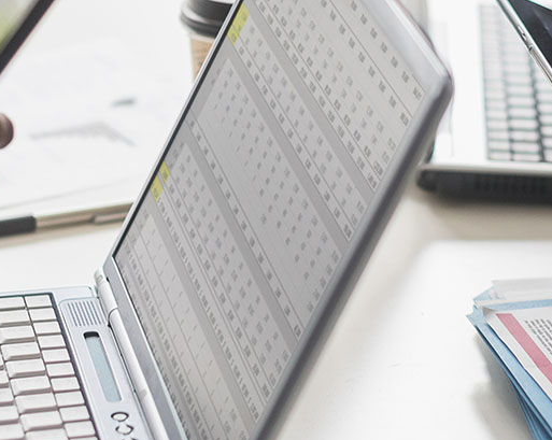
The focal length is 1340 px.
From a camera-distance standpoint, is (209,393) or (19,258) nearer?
(209,393)

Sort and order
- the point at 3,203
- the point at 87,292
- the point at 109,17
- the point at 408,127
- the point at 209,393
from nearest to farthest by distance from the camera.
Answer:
1. the point at 408,127
2. the point at 209,393
3. the point at 87,292
4. the point at 3,203
5. the point at 109,17

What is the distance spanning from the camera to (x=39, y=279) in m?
0.87

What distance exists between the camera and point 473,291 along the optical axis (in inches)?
34.0

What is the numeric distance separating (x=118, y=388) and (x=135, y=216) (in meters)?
0.13

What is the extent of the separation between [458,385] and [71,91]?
487 mm

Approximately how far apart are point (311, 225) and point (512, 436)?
8.1 inches

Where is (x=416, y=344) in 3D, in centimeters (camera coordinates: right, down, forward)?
(8, 7, 80)

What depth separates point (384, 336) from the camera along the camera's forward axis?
810 millimetres

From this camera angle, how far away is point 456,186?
969mm

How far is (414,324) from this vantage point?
2.70 feet

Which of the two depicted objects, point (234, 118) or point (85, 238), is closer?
point (234, 118)

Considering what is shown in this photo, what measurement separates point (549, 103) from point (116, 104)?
350 millimetres

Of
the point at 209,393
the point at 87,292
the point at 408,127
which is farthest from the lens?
the point at 87,292

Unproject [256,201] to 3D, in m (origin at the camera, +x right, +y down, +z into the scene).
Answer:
(-0.01, -0.01, 0.64)

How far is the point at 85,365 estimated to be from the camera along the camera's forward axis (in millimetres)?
718

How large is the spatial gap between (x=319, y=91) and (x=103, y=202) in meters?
0.36

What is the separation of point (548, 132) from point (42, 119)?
0.40m

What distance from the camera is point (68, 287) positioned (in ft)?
2.63

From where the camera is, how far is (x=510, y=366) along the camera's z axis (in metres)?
0.74

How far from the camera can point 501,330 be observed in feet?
2.52

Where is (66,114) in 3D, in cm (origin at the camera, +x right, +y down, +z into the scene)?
(-17, -8, 108)

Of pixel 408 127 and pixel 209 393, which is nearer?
pixel 408 127
